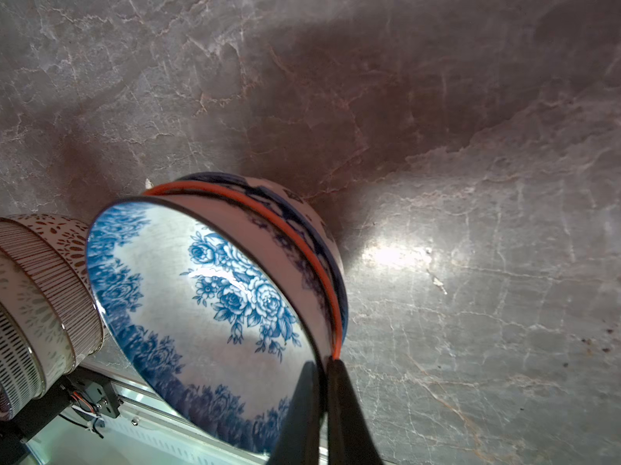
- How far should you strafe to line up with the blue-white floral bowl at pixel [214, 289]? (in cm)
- Something like 6.4cm to the left.
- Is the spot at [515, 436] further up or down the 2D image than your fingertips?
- In the 2D image, the spot at [515, 436] appears further down.
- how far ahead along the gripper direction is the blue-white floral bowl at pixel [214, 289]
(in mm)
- Roughly 61mm ahead of the tips.
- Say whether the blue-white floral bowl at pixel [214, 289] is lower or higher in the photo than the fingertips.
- In the photo, the blue-white floral bowl at pixel [214, 289] appears higher than the fingertips.
